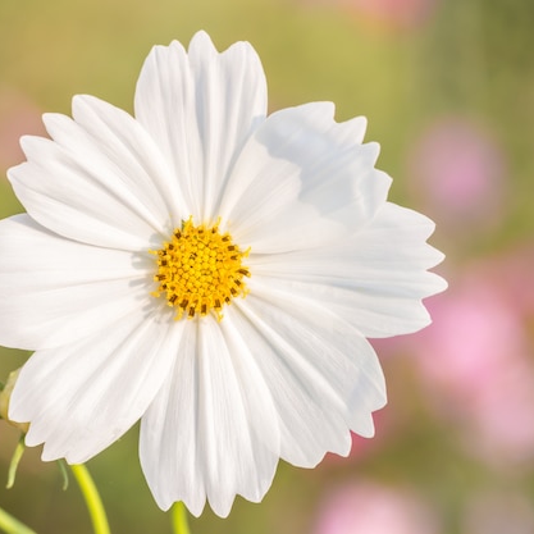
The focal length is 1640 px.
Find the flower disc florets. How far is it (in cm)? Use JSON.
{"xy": [200, 270], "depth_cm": 25.8}
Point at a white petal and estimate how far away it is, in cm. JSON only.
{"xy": [211, 425], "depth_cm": 23.5}
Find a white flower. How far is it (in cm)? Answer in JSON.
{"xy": [199, 278], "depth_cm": 25.6}
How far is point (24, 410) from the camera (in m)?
0.230
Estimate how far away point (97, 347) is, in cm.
23.7
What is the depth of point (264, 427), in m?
0.235
